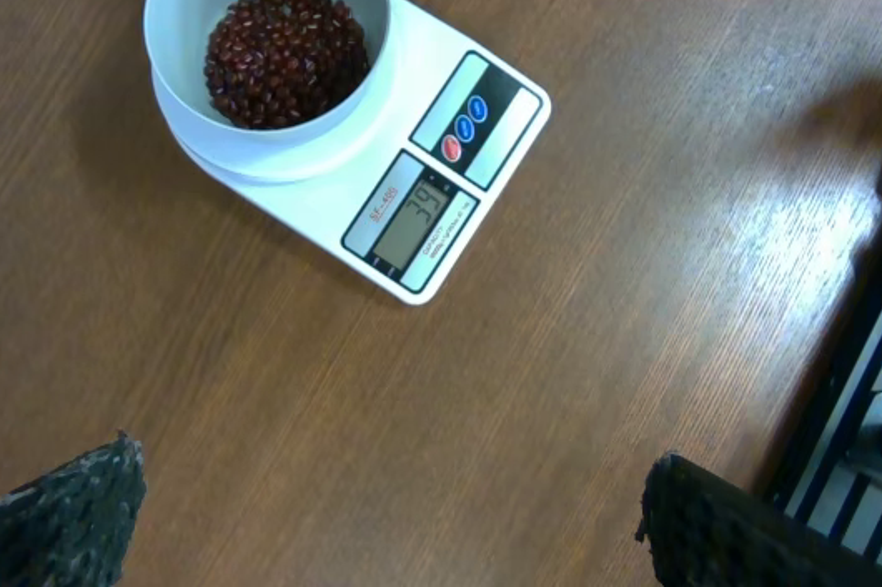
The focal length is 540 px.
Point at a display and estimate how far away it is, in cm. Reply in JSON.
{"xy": [421, 210], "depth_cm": 31.6}
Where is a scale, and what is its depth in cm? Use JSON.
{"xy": [421, 155], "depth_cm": 31.7}
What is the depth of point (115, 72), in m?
0.349
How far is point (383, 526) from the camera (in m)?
0.314
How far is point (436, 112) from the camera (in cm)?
31.9
